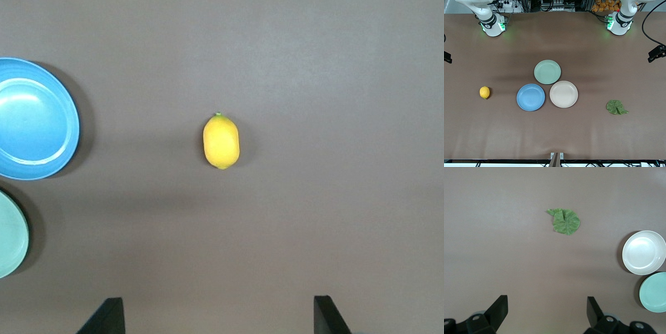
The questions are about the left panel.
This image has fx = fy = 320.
Q1. I'd like the real length of the lemon seen at (221, 143), please. (in m)
A1. 0.092 meters.

Q2. Quick one: is the lemon seen at (221, 143) under 0.1 meters wide? Write 1 for yes and 0 for no.
A2. 1

